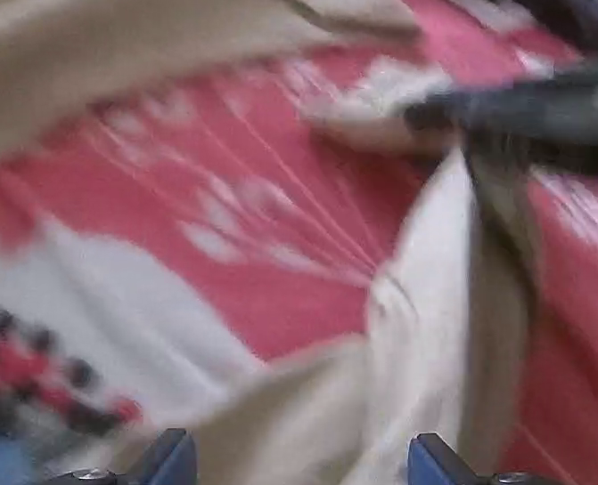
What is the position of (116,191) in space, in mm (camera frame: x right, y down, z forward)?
(-75, -22, 267)

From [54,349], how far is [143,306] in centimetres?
3.8

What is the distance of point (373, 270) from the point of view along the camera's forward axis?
0.961 feet

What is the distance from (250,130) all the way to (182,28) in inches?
3.04

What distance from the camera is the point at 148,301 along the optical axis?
23.8 cm

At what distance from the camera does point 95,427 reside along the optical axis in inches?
7.84

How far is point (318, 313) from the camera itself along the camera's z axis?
0.867 ft

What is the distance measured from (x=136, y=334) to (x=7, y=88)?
0.13 meters

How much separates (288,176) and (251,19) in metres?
0.14

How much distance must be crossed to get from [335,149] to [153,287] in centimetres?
14.0

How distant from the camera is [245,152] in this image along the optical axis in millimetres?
313

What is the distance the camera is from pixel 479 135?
222 millimetres

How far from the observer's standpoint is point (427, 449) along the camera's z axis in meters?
0.12

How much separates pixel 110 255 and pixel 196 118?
0.10m

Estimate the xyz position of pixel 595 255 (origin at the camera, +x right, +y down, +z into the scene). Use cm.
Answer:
(18.3, 0.6, 38.2)

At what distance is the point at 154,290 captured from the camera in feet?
0.80

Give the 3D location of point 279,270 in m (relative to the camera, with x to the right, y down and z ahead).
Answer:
(-0.008, 0.011, 0.272)

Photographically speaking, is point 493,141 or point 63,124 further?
point 63,124

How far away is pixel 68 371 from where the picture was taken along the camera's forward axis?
8.24 inches
